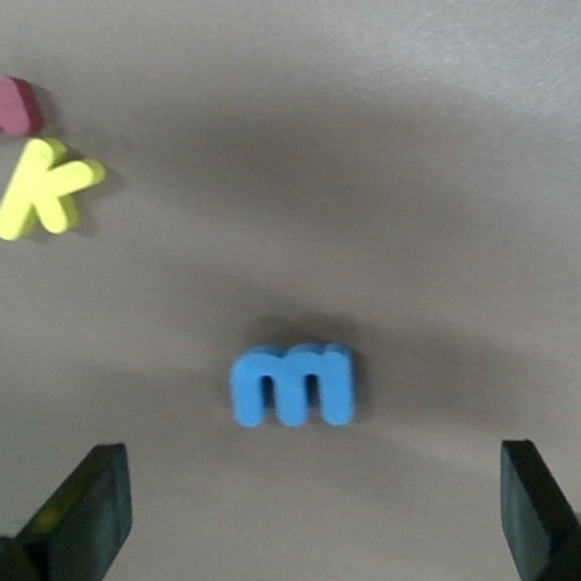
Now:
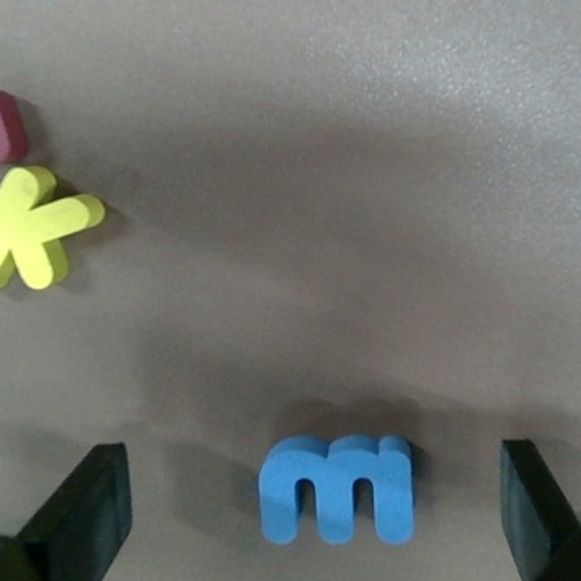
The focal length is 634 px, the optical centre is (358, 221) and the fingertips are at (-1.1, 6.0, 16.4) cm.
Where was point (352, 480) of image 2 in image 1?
[303, 376]
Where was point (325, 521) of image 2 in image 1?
[283, 408]
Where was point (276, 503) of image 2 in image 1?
[245, 394]
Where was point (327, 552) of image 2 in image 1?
[286, 432]
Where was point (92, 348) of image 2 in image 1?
[99, 279]
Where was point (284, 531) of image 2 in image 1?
[252, 416]
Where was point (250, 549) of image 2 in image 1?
[225, 430]
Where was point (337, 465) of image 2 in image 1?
[291, 365]
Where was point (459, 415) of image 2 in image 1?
[393, 330]
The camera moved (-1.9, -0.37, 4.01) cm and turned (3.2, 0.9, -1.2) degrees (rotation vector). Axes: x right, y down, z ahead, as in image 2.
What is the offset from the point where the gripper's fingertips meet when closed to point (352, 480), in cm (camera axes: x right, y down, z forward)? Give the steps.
In image 1: (303, 376)
Lens distortion: small
Corrected for the turn = (303, 376) rotated by (-3.2, -0.9, 1.2) degrees = (288, 413)
Disparity in y = 413 - 480 = -67 px
Pixels from centre = 413 - 221 = 192 px
Depth = (focal length * move down - pixels from centre * move ahead) / disparity = (634 * (-0.37) - 192 * 4.01) / (-67) = (-234.58 - 769.92) / (-67) = -1004.5 / (-67) = 15.0 cm
Right of the camera = (x - centre x) * depth / focal length = (352 - 358) * 15.0 / 634 = -0.1 cm
Down from the camera = (y - centre y) * depth / focal length = (480 - 221) * 15.0 / 634 = 6.1 cm
Offset = (right, down, depth) - fingertips = (-0.1, 6.1, 15.0) - (-1.1, 6.0, 16.4) = (1.0, 0.1, -1.4) cm
Between the fingers? yes
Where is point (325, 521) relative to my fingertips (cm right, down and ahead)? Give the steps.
In image 1: (283, 408)
Lens distortion: small
Corrected for the turn = (283, 408) rotated by (-3.2, -0.9, 1.2) degrees = (267, 446)
Disparity in y = 446 - 521 = -75 px
Pixels from centre = 446 - 221 = 225 px
Depth = (focal length * move down - pixels from centre * move ahead) / disparity = (634 * (-0.37) - 225 * 4.01) / (-75) = (-234.58 - 902.25) / (-75) = -1136.83 / (-75) = 15.2 cm
Right of the camera = (x - centre x) * depth / focal length = (325 - 358) * 15.2 / 634 = -0.8 cm
Down from the camera = (y - centre y) * depth / focal length = (521 - 221) * 15.2 / 634 = 7.2 cm
Offset = (right, down, depth) - fingertips = (-0.8, 7.2, 15.2) - (-1.1, 6.0, 16.4) = (0.3, 1.2, -1.2) cm
Between the fingers? maybe
